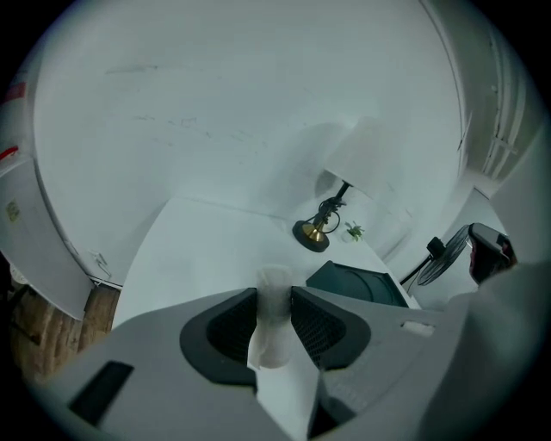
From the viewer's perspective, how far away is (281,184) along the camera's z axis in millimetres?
369

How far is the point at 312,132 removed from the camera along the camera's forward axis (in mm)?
305

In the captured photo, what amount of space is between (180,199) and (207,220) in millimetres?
109

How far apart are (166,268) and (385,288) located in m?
0.47

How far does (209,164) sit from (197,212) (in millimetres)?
123

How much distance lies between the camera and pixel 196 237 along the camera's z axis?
0.24 m

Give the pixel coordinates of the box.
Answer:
[356, 283]

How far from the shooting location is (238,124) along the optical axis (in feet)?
0.83

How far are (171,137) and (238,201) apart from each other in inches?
9.32

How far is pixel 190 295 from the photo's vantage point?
6.19 inches

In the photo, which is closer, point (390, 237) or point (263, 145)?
point (263, 145)

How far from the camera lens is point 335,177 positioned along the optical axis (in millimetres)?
393

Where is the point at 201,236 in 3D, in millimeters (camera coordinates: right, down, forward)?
(-153, 32, 247)

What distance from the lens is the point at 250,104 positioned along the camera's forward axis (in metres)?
0.23

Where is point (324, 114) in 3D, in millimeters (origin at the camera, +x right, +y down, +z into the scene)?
(131, -288, 283)

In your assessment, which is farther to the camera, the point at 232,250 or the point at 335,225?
the point at 335,225

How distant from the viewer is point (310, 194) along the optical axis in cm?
41.0

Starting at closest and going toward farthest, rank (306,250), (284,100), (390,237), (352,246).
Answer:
(284,100), (306,250), (352,246), (390,237)
